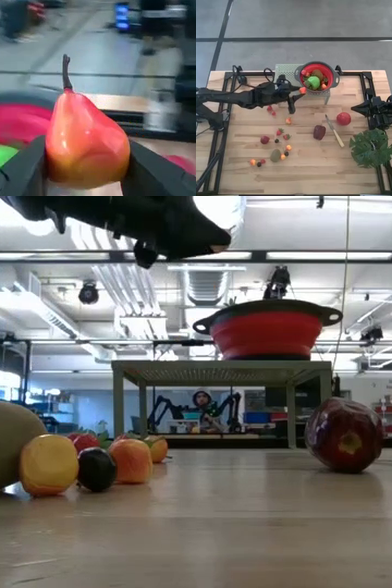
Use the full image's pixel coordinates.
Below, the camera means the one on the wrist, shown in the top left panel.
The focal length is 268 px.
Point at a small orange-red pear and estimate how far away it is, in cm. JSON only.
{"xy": [86, 141], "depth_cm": 8.5}
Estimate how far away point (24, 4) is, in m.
4.182
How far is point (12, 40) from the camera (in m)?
4.278
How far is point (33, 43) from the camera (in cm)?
407.4
